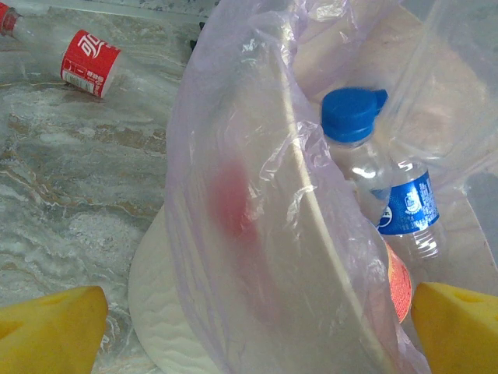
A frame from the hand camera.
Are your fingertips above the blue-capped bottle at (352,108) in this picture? no
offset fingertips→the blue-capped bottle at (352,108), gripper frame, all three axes right by 5.1 cm, up by 3.9 cm, forward by 9.8 cm
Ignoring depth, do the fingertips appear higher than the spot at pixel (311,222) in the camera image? no
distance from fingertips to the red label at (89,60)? 35.1 cm
